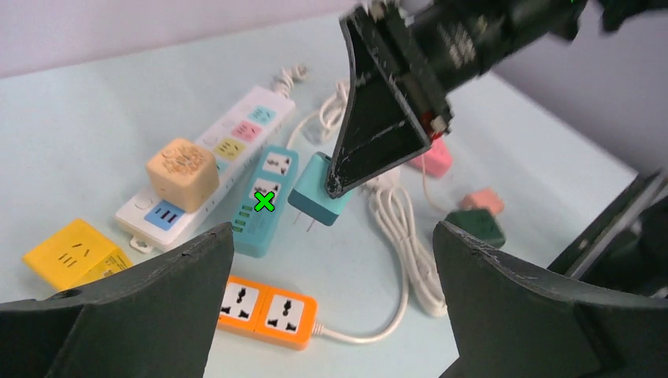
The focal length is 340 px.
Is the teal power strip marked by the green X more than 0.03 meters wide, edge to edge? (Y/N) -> Y
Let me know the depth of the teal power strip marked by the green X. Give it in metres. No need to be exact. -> 0.43
